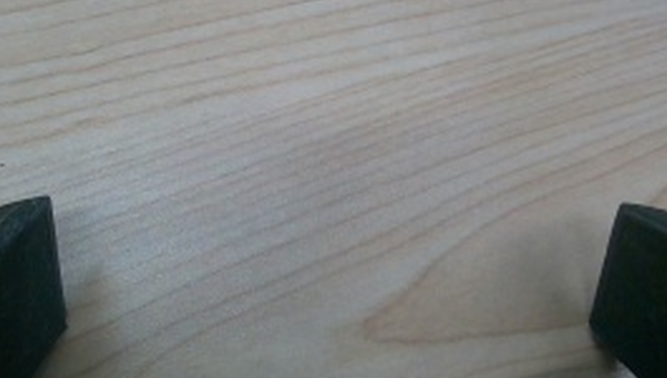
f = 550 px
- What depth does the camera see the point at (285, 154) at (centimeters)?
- 11.2 centimeters from the camera.
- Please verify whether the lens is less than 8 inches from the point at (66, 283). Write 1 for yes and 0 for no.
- 1
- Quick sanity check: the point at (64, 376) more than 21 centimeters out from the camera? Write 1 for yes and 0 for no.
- 0
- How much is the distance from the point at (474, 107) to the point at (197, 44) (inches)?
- roughly 2.5 inches
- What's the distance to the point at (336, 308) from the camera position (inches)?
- 3.9 inches.
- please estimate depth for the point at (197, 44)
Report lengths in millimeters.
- 122 millimeters, roughly.
